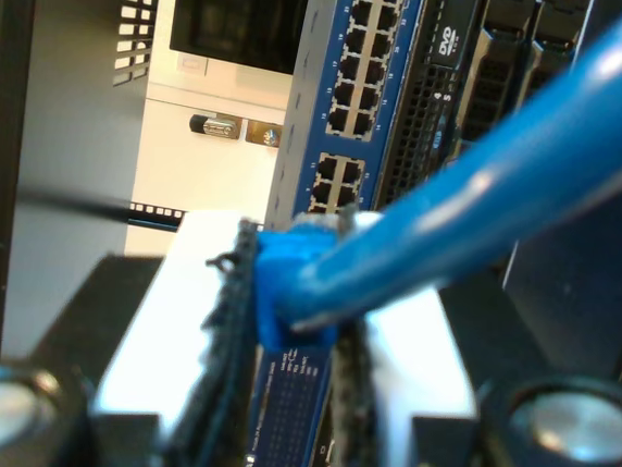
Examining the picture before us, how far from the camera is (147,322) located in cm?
7.7

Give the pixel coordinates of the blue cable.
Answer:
[481,183]

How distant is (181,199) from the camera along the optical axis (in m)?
2.993

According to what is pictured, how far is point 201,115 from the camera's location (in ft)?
9.937

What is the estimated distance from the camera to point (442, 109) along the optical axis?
1.168 feet

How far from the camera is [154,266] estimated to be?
8.9 cm

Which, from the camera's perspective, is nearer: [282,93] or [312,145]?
[312,145]

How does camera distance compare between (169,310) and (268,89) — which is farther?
(268,89)

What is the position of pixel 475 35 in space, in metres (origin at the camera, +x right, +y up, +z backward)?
(0.086, 0.103, -0.347)

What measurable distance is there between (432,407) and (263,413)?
363 millimetres

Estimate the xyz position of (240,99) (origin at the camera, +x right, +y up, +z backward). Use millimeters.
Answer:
(-323, 616, -3057)

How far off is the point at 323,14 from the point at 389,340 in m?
0.351

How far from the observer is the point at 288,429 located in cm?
41.7

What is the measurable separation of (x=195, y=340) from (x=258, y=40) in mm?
2989

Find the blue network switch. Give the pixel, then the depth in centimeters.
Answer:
(350, 106), 36.1 centimeters

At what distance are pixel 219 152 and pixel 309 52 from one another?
2612 mm

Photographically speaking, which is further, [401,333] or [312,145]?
[312,145]

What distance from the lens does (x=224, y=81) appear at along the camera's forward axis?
9.929 ft

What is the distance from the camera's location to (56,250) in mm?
472
